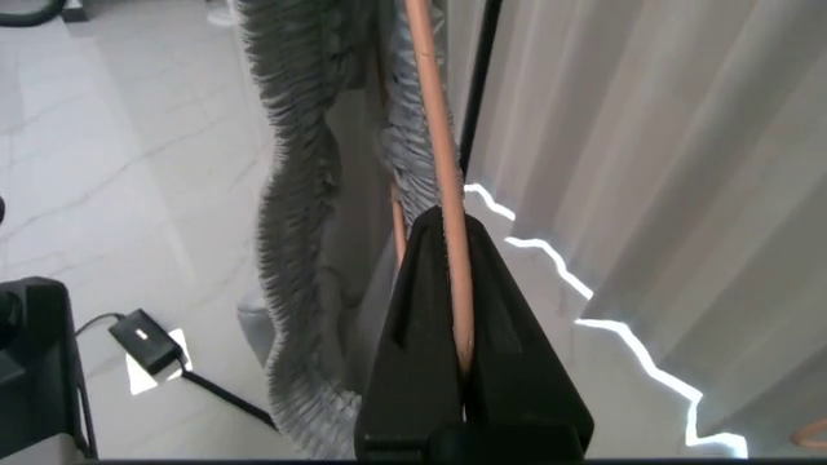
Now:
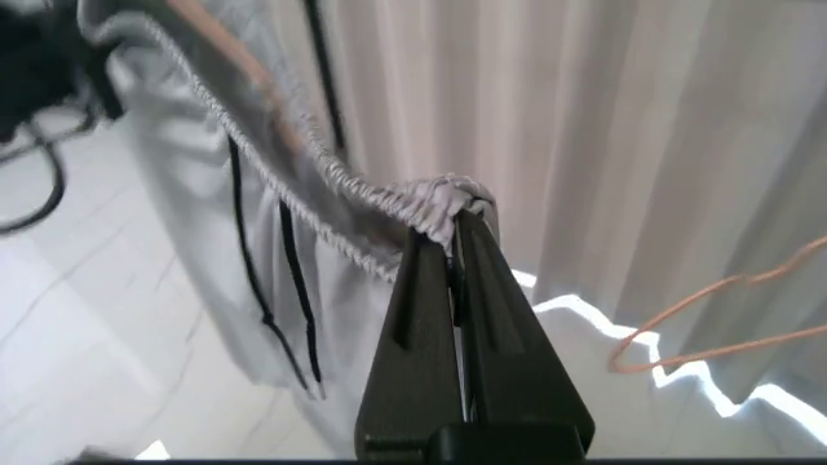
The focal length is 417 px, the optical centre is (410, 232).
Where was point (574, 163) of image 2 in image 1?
[682, 191]
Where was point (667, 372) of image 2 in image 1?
[700, 434]
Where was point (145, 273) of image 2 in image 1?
[221, 171]
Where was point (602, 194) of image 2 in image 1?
[700, 232]
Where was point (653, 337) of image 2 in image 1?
[695, 395]
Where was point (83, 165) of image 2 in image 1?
[190, 57]
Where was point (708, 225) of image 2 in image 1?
[813, 299]
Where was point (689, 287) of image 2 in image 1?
[762, 356]
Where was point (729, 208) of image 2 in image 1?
out of view
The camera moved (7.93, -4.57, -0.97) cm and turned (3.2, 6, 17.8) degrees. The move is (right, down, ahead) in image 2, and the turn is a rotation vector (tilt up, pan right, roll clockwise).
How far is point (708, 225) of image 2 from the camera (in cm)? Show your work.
Match in image 1: (813, 299)
Lens distortion: too large to triangulate
Depth ≈ 98.5 cm
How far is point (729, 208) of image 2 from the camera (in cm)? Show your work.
Match in image 1: out of view, so can't triangulate
Depth ≈ 92.5 cm
